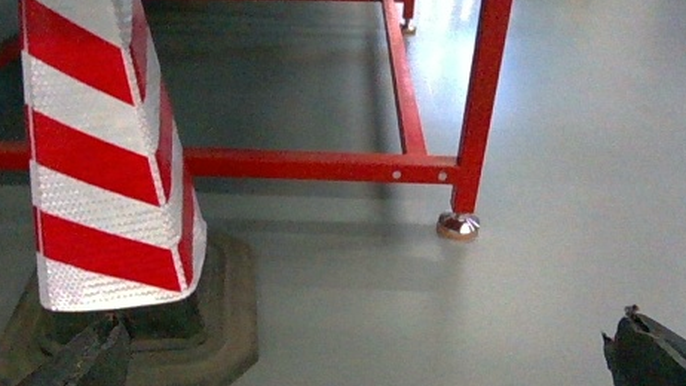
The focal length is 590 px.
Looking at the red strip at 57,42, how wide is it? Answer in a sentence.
The red strip at 57,42 is approximately 5.2 centimeters in width.
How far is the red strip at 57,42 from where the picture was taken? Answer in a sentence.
In camera coordinates, the red strip at 57,42 has a depth of 65.0 centimeters.
